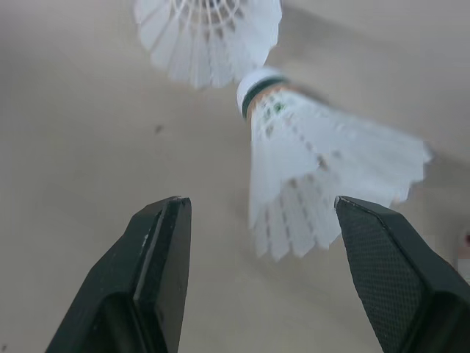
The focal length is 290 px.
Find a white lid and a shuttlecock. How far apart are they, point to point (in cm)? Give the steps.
White lid: at (266, 73), depth ≈ 14.5 cm
Shuttlecock: at (208, 42), depth ≈ 16.6 cm
Difference in the image plane ≈ 4.1 cm
Depth difference = 16.6 - 14.5 = 2.1 cm
Total distance = √(difference in the image plane² + depth difference²) = √(4.1² + 2.1²) = 4.6 cm
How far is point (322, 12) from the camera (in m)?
0.17
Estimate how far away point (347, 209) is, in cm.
9.3
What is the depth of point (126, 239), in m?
0.07
